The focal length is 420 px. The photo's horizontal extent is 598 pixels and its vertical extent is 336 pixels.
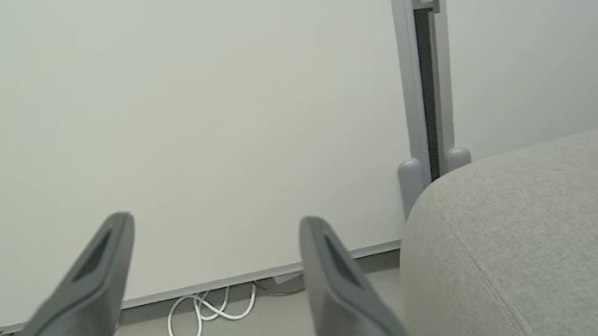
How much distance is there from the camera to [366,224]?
0.816 meters

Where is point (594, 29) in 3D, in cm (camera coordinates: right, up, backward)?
(44.0, 20.6, -72.4)

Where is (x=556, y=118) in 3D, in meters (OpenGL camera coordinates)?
(0.417, 0.079, -0.777)

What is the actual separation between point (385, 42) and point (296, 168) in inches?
9.51

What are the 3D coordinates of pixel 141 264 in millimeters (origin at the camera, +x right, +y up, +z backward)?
(-312, -191, -789)

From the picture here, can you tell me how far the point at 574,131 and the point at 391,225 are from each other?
0.331 metres

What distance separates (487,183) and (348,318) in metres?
0.412

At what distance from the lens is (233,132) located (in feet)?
2.353

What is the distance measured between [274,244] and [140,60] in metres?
0.411

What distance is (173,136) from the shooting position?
2.317 feet

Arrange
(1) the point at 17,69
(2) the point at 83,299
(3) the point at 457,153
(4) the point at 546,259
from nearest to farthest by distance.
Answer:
(2) the point at 83,299
(4) the point at 546,259
(1) the point at 17,69
(3) the point at 457,153

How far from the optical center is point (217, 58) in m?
0.669

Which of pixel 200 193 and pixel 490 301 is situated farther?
pixel 200 193

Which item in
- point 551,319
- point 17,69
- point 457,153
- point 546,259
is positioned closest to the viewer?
point 551,319

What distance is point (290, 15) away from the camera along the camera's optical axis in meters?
0.659

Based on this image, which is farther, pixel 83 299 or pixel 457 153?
pixel 457 153

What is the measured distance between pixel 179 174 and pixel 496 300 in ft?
1.791

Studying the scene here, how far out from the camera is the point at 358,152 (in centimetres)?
75.8

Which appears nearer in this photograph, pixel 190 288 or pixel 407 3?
pixel 407 3

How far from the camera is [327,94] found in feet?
2.337

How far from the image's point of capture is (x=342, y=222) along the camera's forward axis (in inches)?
31.72

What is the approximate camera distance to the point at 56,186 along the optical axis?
28.09 inches

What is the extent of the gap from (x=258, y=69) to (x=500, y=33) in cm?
36.7
